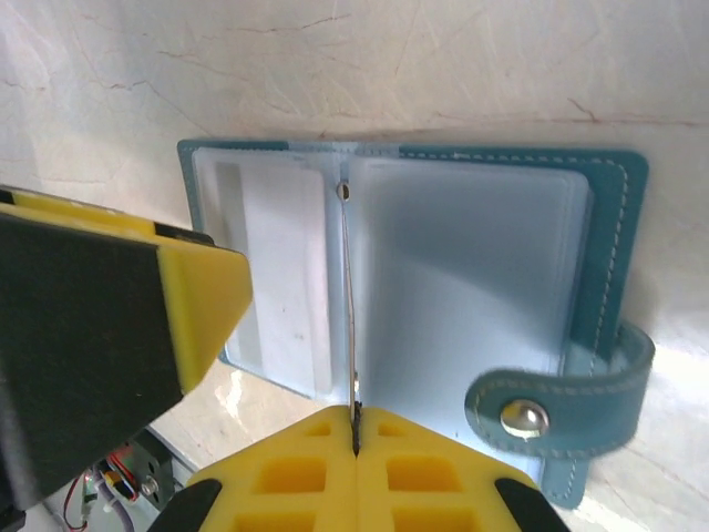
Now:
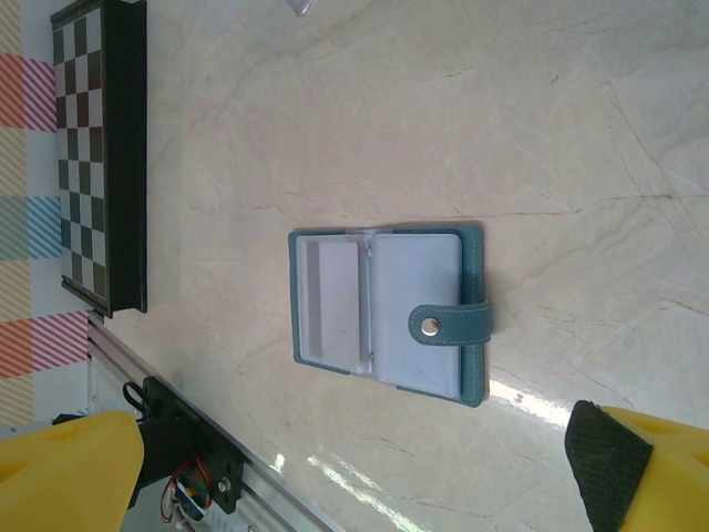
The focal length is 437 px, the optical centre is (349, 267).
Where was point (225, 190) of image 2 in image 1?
[51, 47]
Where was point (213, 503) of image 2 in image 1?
[141, 497]
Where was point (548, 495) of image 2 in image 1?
out of view
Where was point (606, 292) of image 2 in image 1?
out of view
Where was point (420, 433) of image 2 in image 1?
hidden
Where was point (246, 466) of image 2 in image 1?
[175, 462]
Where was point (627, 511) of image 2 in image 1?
on the gripper
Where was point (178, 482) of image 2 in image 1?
[94, 465]
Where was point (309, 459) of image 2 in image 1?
hidden
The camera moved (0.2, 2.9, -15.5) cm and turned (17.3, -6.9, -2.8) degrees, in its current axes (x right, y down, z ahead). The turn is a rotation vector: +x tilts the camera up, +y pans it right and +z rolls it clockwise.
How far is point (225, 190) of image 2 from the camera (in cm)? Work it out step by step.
Same point in image 1: (51, 47)
Lens distortion: small
Corrected for the turn = (51, 47) rotated by (-17.3, 6.9, 2.8) degrees = (152, 193)
Shift in x = 152 − 225 = -73 px
Pixels from centre = 152 − 349 = -197 px
Depth = (focal length × move right − pixels from centre × move ahead) ÷ shift = (437 × 0.2 − (-197) × (-15.5)) ÷ (-73) = (87.4 − 3053.5) ÷ (-73) = -2966.1 ÷ (-73) = 40.6 cm
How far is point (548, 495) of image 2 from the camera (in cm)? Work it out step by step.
Same point in image 1: out of view, so can't triangulate
Estimated depth ≈ 23.1 cm
